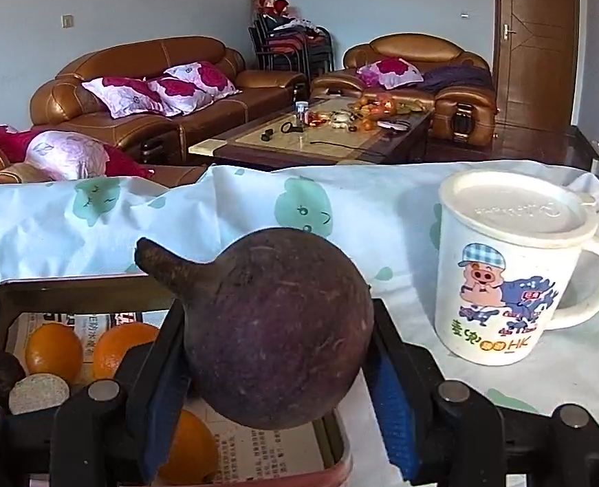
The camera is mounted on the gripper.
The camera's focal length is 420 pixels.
Q1. Depth estimate for the point at [582, 136], please.
A1. around 3.322 m

Q2. Need depth of the point at [579, 376] from the camera.
A2. around 0.211 m

Q3. The point at [354, 233] or the point at [259, 113]: which one is nearer the camera?
A3. the point at [354, 233]

Q4. Say how much deeper the point at [472, 16] sits than the point at [72, 195].
A4. around 3.136 m

Q5. How far away does the point at [14, 320] sit from the point where this was shot?
A5. around 0.245 m

